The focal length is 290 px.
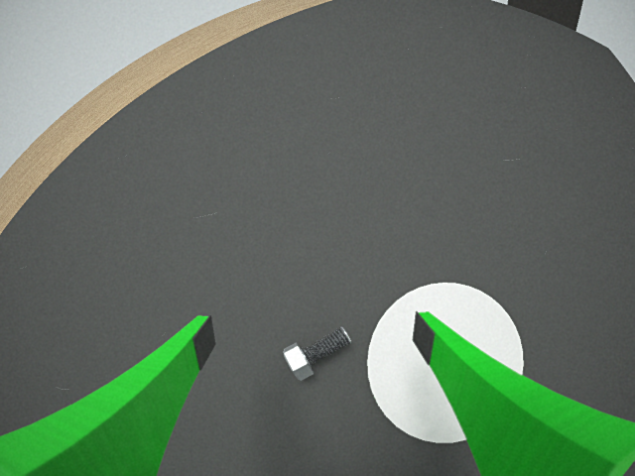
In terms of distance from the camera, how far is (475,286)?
0.176 metres

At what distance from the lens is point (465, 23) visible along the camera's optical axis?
0.514m

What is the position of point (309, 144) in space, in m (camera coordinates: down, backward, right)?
(-0.092, -0.276, -0.008)

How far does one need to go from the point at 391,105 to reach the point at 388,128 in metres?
0.048

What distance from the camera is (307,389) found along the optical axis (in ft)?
0.508

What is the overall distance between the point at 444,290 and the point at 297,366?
0.103 m

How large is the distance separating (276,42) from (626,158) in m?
0.632

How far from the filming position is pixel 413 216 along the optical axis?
0.701 ft

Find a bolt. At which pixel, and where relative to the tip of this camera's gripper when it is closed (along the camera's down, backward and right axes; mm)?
[306,356], offset (30, -45, -5)

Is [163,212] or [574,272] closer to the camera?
[574,272]

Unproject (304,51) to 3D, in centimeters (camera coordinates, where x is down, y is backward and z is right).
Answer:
(-32.3, -43.3, -2.3)

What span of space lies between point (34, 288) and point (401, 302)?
384 millimetres

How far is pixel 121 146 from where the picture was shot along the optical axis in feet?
1.125

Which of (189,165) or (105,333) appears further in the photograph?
(189,165)

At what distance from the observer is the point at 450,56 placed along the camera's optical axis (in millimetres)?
384

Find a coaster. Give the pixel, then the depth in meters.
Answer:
(408, 372), 0.149 meters

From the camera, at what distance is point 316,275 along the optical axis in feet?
0.645

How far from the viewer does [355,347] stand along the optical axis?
0.544ft

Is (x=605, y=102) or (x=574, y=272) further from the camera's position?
(x=605, y=102)
